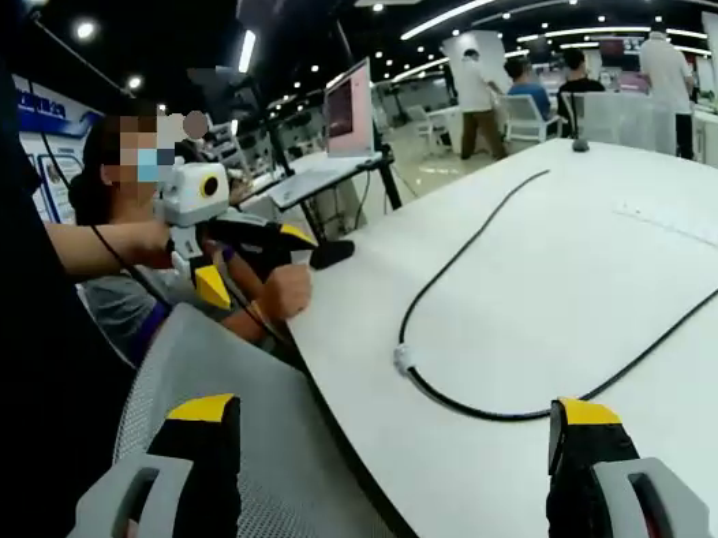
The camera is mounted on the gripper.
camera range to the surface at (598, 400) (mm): 173
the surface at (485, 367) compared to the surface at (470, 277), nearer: surface at (485, 367)
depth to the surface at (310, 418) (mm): 302
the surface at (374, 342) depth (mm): 353
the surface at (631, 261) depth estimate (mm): 276
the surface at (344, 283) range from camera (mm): 494
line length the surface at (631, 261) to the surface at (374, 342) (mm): 391
